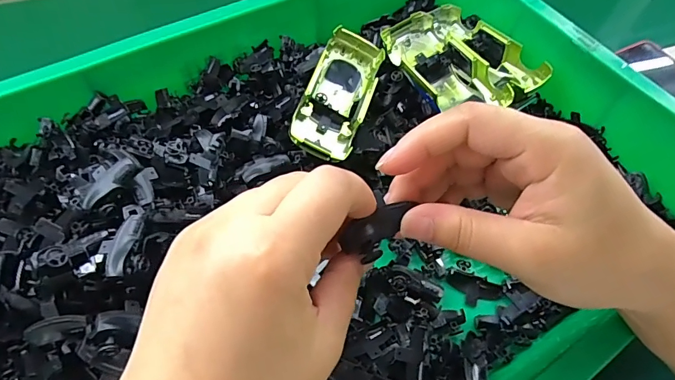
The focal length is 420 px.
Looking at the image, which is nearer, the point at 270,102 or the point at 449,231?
the point at 449,231

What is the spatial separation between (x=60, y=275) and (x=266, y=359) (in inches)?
6.47

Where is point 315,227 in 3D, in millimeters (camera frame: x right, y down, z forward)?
(-7, 12, 139)

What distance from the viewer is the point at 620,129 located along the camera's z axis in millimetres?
360

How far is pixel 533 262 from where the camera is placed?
17.2 centimetres

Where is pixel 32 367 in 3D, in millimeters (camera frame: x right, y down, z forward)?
(-171, 100, 238)

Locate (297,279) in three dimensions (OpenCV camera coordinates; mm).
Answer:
(-13, 29, 136)

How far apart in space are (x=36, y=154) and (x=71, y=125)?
33 mm

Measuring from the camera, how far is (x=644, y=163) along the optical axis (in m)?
0.355

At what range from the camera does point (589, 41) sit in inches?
14.17

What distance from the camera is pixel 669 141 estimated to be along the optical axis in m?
0.331

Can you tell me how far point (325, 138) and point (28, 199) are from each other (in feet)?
0.699

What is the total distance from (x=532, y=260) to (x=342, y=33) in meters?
0.283

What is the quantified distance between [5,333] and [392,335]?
244mm

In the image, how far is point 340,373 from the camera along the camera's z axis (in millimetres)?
248

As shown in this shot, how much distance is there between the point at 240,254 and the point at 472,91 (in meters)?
0.304

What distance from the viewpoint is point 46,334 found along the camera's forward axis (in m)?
0.234

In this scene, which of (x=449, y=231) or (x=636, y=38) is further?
(x=636, y=38)

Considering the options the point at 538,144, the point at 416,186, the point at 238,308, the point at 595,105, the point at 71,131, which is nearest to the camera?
the point at 238,308

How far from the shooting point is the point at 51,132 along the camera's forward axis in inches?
12.62

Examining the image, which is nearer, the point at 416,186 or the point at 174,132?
the point at 416,186

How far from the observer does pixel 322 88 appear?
0.384 metres

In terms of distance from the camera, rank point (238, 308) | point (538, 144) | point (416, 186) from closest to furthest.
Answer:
point (238, 308) → point (538, 144) → point (416, 186)
